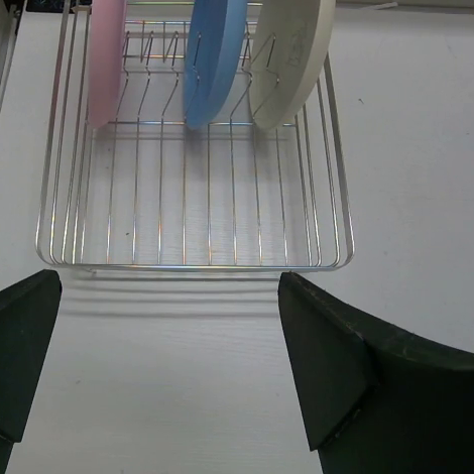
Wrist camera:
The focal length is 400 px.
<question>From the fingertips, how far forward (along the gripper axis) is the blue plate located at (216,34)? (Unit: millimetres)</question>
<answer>That'd be 324 millimetres.</answer>
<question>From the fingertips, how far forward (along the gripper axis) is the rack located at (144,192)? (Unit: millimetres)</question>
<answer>That'd be 286 millimetres.</answer>
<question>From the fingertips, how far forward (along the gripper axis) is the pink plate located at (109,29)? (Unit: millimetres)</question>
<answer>That'd be 296 millimetres.</answer>
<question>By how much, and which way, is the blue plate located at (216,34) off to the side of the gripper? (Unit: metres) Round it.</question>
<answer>Just about 0.04 metres to the right.</answer>
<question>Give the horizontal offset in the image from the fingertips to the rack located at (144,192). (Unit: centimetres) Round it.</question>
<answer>About 4 centimetres to the left, I think.</answer>
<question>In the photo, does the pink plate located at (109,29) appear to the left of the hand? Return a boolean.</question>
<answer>True</answer>
